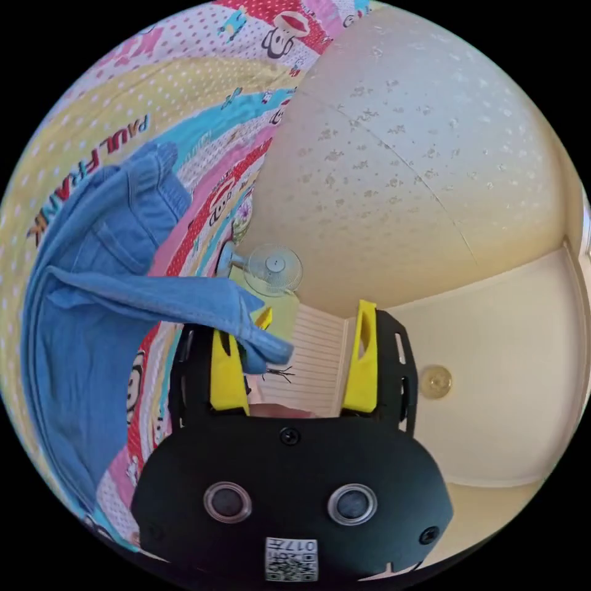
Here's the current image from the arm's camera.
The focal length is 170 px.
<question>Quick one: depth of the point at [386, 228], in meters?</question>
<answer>1.046 meters.</answer>
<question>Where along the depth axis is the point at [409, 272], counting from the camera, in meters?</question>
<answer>1.437 meters.</answer>
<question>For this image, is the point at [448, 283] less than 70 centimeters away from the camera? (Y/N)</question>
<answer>N.</answer>
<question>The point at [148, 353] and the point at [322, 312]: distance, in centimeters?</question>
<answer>266.9 centimeters.</answer>
